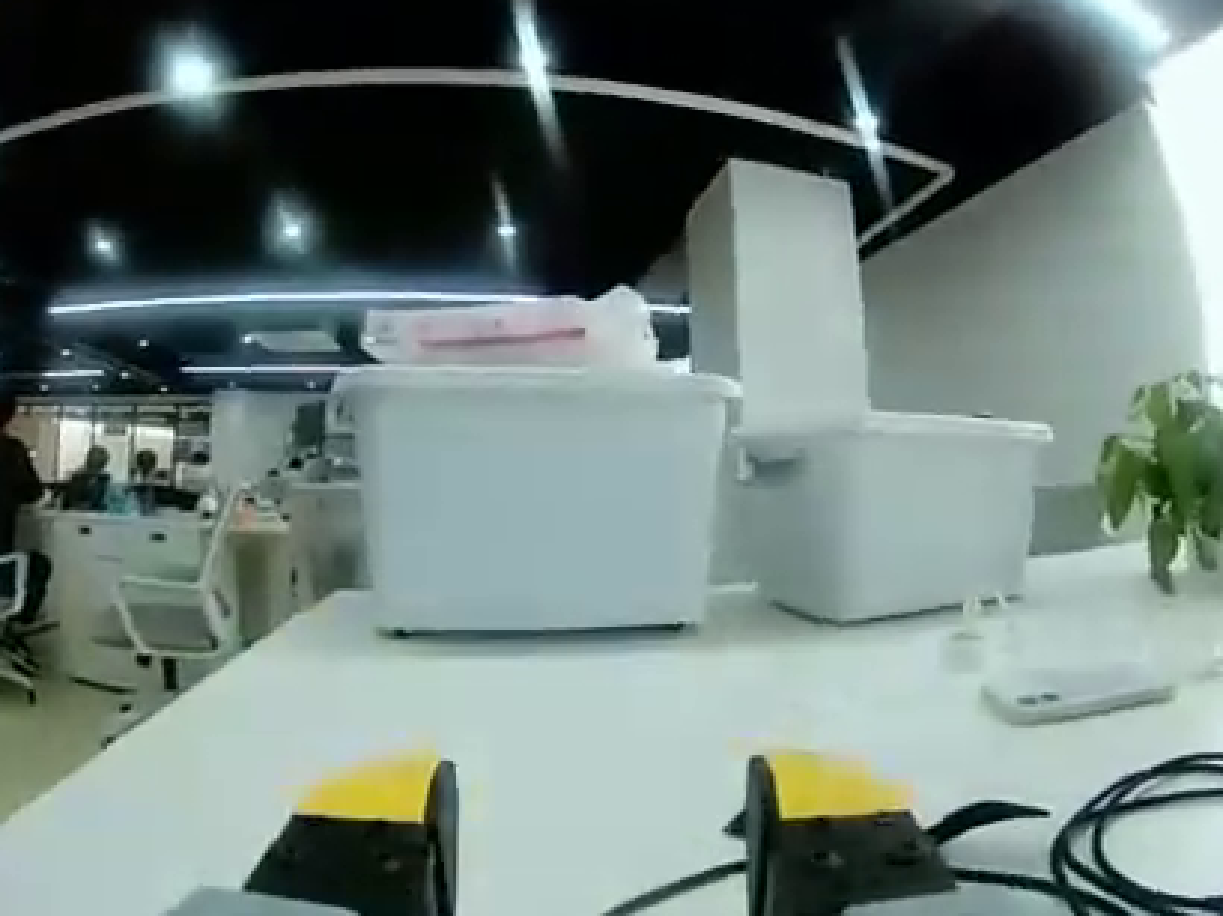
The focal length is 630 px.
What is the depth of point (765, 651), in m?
0.58
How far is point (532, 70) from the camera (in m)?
2.43
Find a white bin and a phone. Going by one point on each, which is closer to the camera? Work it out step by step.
White bin: pixel (535, 496), depth ≈ 63.9 cm
Phone: pixel (1033, 696), depth ≈ 33.2 cm
Compare the depths: 33.2 < 63.9
Answer: phone
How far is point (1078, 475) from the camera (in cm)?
236.3
